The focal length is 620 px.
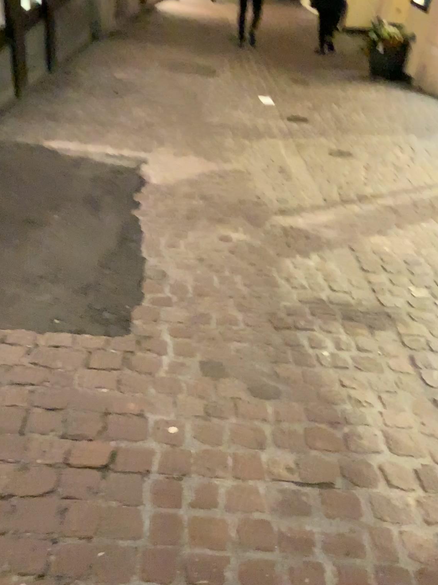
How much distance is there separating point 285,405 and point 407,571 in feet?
2.00

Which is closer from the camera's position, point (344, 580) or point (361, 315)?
point (344, 580)

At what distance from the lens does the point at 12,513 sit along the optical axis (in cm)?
143

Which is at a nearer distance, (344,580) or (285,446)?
(344,580)

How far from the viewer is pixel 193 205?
10.7ft

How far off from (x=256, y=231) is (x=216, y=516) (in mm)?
1787

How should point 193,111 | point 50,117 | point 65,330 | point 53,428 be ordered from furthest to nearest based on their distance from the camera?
point 193,111
point 50,117
point 65,330
point 53,428

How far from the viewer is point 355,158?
4.35m

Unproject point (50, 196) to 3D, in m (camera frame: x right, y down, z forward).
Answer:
(-0.85, -0.48, 3.11)

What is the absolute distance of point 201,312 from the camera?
2.33 meters

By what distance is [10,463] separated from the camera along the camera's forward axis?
1564 millimetres

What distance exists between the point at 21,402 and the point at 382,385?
1156mm

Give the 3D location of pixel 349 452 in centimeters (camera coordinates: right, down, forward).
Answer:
(38, 46, 176)

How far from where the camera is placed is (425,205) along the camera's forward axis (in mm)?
3652

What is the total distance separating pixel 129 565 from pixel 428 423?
105cm

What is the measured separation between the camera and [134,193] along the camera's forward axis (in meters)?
3.29

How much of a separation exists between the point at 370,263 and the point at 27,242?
1551 mm

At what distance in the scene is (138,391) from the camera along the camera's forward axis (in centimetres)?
188

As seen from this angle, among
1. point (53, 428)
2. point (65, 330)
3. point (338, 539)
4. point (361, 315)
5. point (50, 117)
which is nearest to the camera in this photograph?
point (338, 539)

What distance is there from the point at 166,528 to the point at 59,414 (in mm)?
488

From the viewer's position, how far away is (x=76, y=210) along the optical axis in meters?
3.00

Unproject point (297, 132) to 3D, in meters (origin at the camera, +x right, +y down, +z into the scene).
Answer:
(0.61, -1.23, 4.78)
